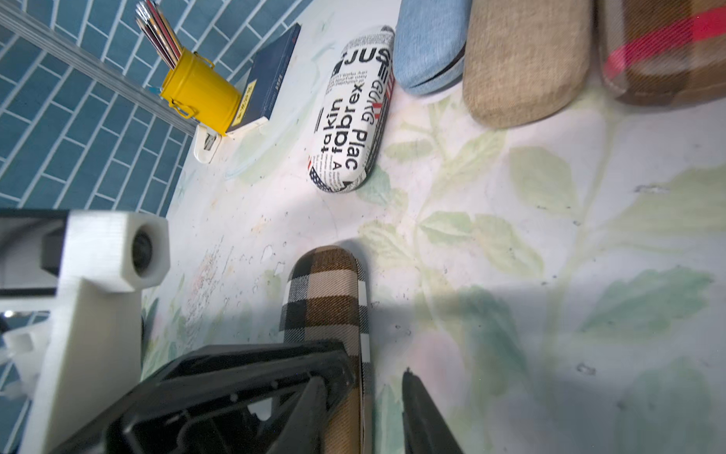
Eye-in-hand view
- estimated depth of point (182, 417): 9 cm
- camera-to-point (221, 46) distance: 64 cm
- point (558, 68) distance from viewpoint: 13 cm
